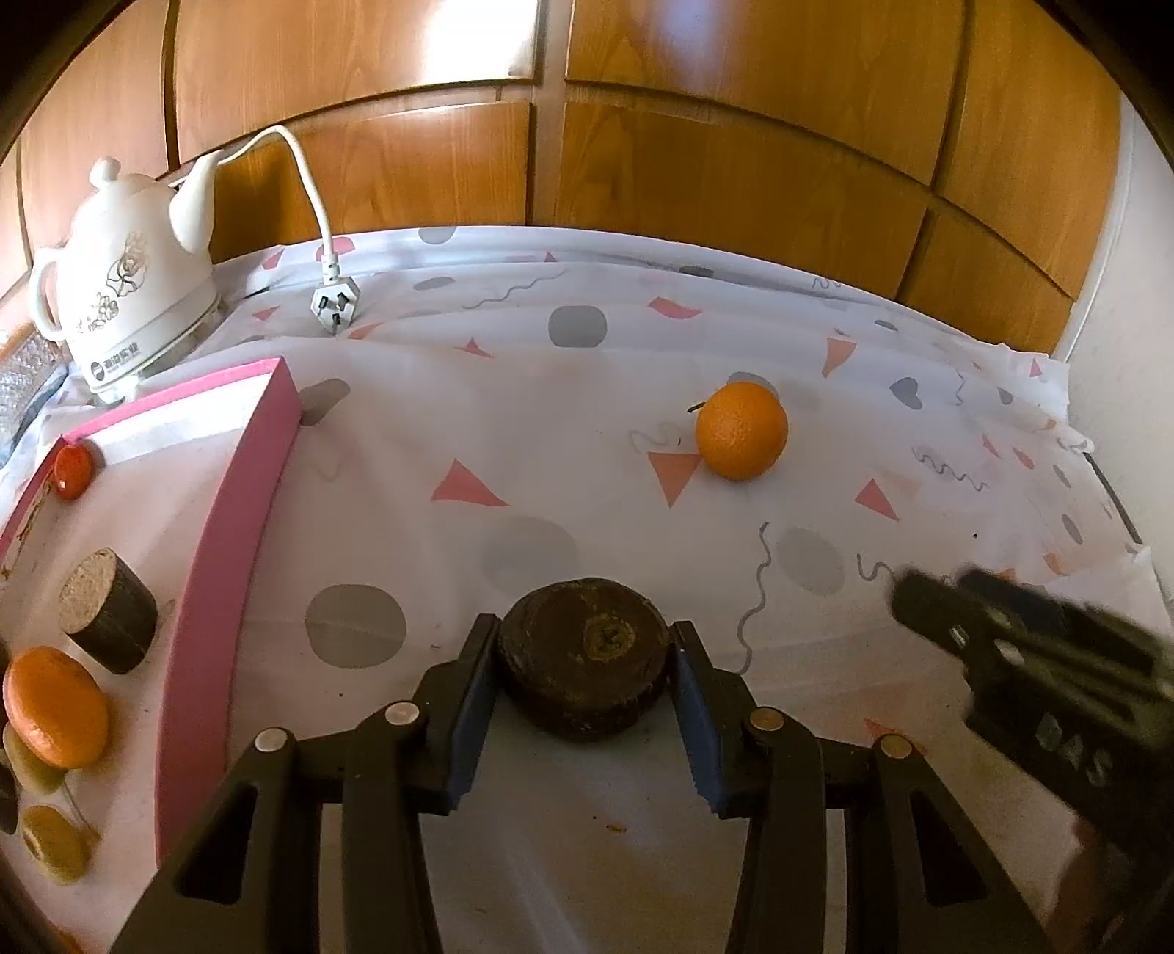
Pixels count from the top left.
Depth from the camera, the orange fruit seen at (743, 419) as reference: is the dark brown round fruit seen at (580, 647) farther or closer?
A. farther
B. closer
B
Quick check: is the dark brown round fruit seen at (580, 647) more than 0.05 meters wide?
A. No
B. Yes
A
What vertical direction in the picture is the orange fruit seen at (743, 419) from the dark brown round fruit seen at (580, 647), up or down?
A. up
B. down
A
